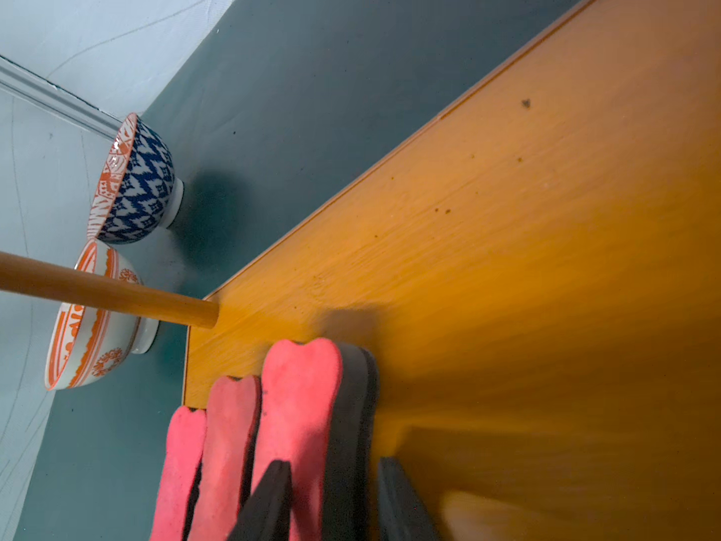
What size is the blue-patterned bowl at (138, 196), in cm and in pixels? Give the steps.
Physical size ≈ 9.3 cm
Edge pixels: (122, 243), (158, 136)
Apparent size = √((158 − 122)² + (243 − 136)²) = 113 px
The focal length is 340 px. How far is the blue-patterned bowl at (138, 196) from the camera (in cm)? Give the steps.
Distance from the camera = focal length × physical size / apparent size = 340 × 9.3 / 113 = 28.0 cm
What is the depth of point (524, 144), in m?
0.104
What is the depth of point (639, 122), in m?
0.085
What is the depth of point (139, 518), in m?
0.223
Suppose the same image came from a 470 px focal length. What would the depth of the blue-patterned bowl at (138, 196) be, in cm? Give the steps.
Distance from the camera = focal length × physical size / apparent size = 470 × 9.3 / 113 = 38.7 cm
